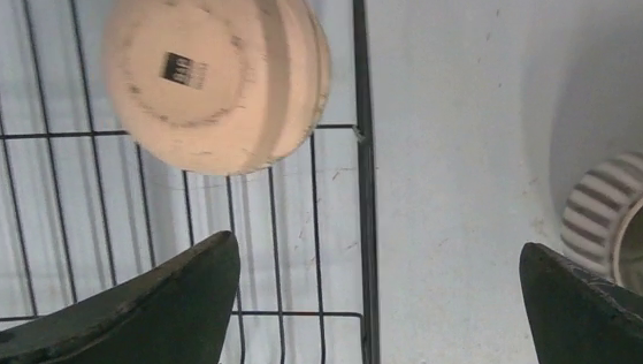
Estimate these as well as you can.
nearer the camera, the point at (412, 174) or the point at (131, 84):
the point at (131, 84)
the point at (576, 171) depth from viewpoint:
304 millimetres
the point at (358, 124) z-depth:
315 millimetres
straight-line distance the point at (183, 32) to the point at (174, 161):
52 millimetres
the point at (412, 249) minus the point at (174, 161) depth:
111 millimetres
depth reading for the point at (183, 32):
203 millimetres
